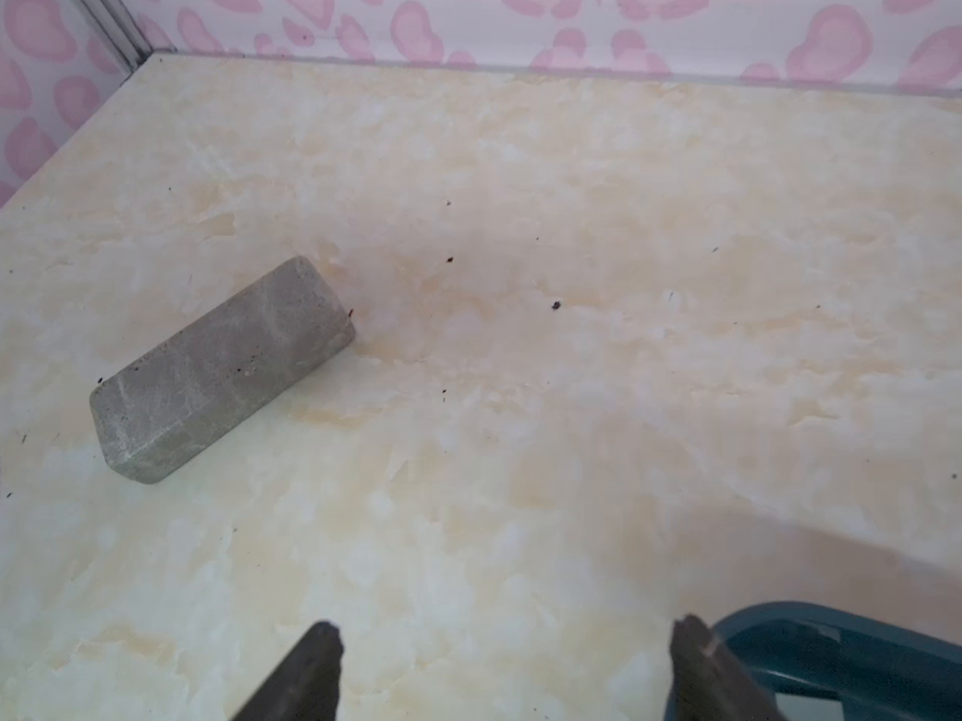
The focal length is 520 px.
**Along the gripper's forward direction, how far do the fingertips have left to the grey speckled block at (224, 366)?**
22.4 centimeters.

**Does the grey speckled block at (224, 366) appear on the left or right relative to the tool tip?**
Left.

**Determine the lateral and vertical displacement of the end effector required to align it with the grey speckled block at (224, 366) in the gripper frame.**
Left by 16.9 centimeters, then down by 6.5 centimeters.

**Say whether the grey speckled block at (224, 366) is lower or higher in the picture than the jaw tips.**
Higher.

